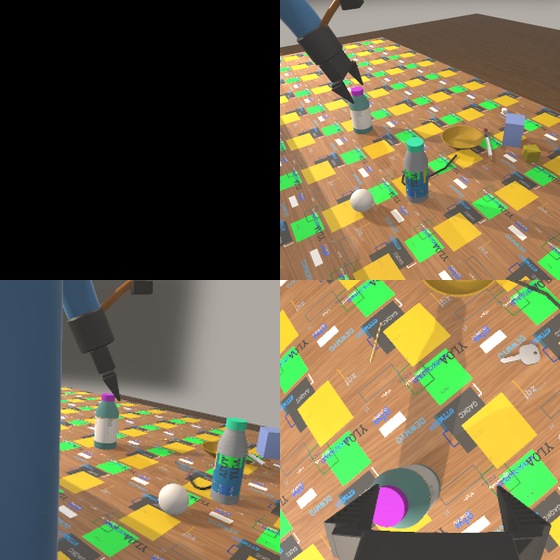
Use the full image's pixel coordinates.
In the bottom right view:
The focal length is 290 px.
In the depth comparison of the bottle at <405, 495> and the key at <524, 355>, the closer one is the bottle.
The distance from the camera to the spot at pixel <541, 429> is 29.8cm.
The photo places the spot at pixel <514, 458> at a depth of 30.2cm.
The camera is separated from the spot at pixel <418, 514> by 22.6cm.
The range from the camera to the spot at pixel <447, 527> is 30.8cm.
